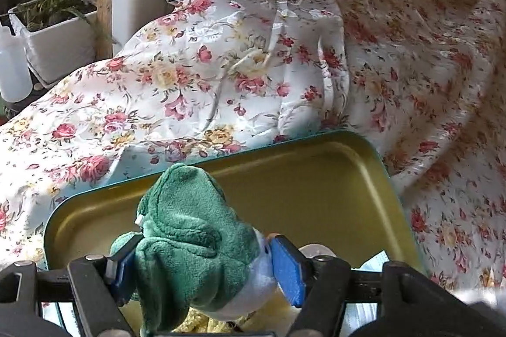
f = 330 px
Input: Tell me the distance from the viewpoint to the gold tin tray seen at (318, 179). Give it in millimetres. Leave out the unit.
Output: 300
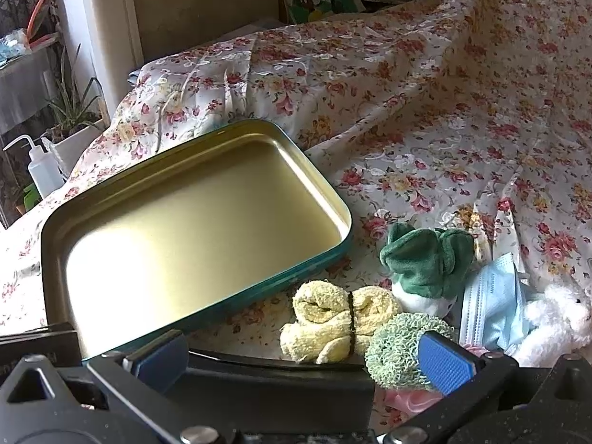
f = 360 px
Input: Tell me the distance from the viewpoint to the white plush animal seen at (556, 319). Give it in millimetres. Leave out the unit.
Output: 230
